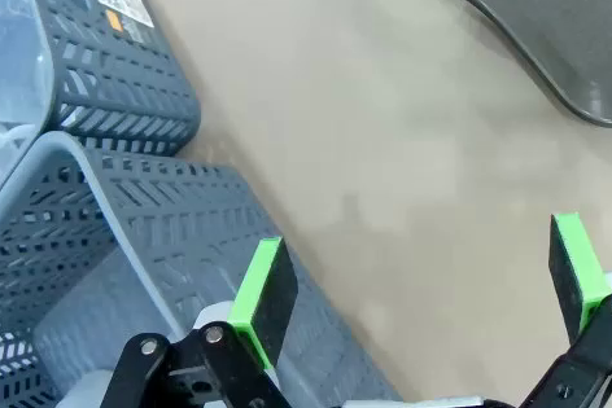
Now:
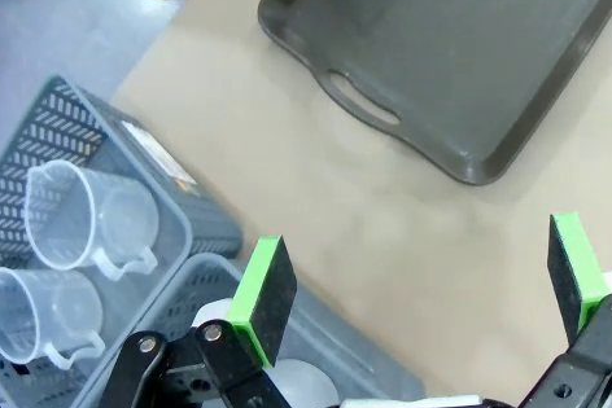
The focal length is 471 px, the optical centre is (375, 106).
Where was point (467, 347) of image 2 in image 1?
[497, 382]
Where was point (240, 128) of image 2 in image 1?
out of view
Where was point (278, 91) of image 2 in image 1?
out of view
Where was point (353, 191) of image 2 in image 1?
[382, 83]
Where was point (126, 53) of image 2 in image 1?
out of view
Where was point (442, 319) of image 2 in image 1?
[473, 330]
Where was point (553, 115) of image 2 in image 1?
out of view
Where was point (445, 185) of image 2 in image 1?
[538, 110]
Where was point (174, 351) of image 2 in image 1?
on the gripper
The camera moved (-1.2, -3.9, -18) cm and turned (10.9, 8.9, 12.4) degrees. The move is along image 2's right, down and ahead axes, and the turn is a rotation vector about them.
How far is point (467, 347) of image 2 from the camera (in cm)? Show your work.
In image 1: (497, 382)
Lens distortion: too large to triangulate
Depth ≈ 38.5 cm
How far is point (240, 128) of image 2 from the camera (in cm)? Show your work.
In image 1: out of view, so can't triangulate
Depth ≈ 45.8 cm
